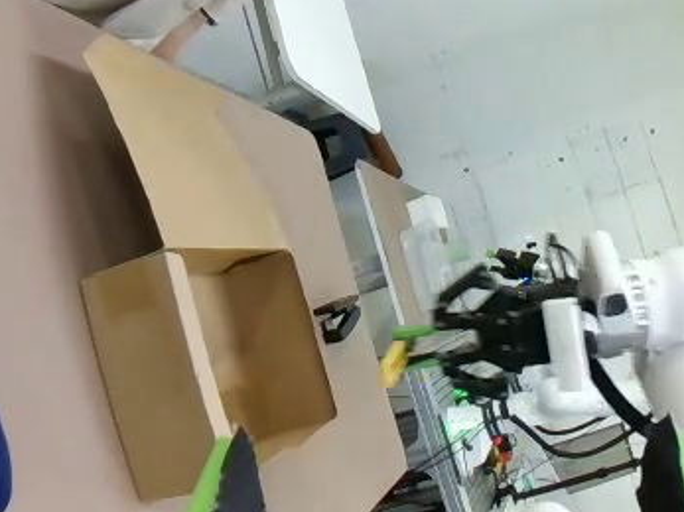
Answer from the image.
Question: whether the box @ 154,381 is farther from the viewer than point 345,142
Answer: nope

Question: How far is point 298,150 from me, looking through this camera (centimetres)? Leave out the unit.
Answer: 111.5

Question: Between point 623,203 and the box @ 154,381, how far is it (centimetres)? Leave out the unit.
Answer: 300.9

